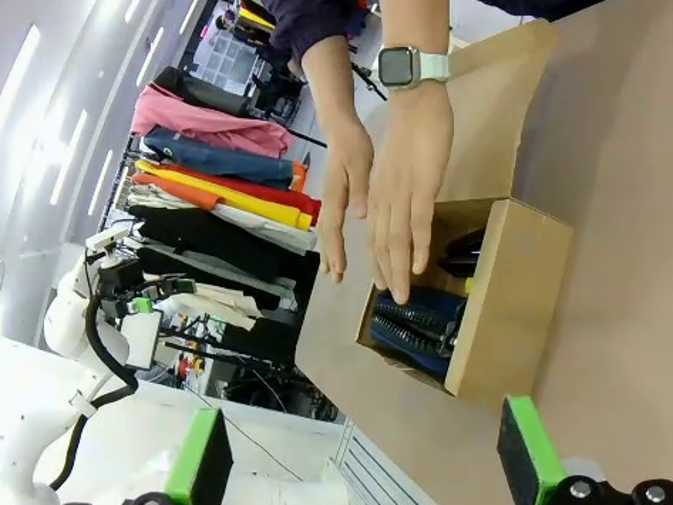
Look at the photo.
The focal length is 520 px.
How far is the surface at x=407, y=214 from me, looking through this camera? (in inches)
17.1

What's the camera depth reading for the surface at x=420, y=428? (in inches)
23.7

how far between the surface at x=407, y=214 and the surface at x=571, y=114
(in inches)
9.1

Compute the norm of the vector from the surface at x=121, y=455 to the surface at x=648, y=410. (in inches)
72.3

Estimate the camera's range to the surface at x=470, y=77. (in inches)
22.3

